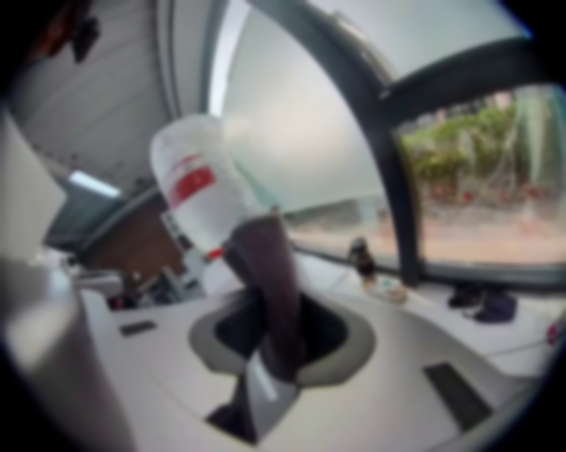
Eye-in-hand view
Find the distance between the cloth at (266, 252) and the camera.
In this image, the depth of the cloth at (266, 252) is roughly 8.5 centimeters.
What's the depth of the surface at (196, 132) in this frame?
The range from the camera to the surface at (196, 132) is 29.5 centimeters.
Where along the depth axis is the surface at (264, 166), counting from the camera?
The camera's distance to the surface at (264, 166) comes out to 103.8 centimeters.
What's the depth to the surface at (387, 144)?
From the viewpoint of this photo, the surface at (387, 144) is 28.5 centimeters away.
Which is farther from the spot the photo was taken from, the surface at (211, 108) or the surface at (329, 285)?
Depth comparison of the surface at (211, 108) and the surface at (329, 285): the farther is the surface at (211, 108).
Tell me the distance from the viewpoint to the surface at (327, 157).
The surface at (327, 157) sits 55.4 centimeters from the camera.
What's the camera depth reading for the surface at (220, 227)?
The range from the camera to the surface at (220, 227) is 35.5 centimeters.
